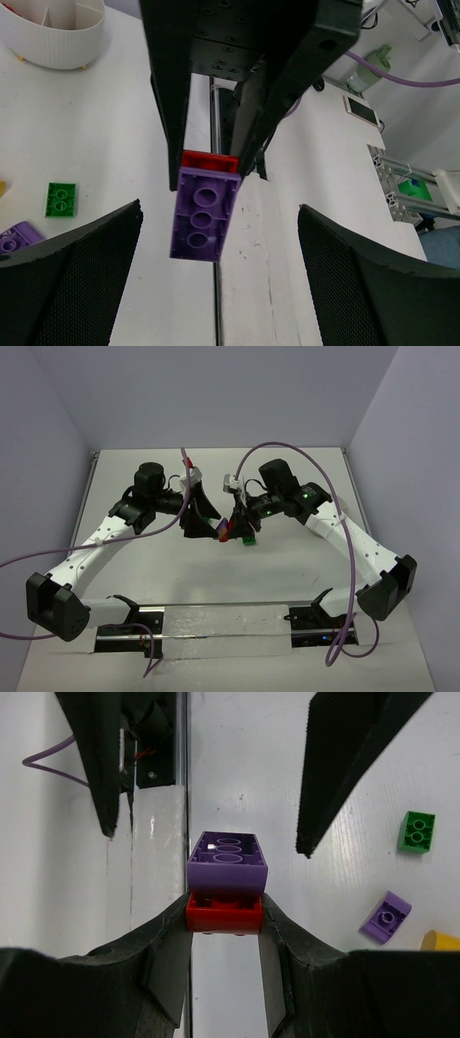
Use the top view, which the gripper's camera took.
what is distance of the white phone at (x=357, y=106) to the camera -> ~90.4 cm
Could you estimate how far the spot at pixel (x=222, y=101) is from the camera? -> ~60.3 cm
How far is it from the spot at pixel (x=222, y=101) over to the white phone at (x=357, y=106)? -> ~53.0 cm
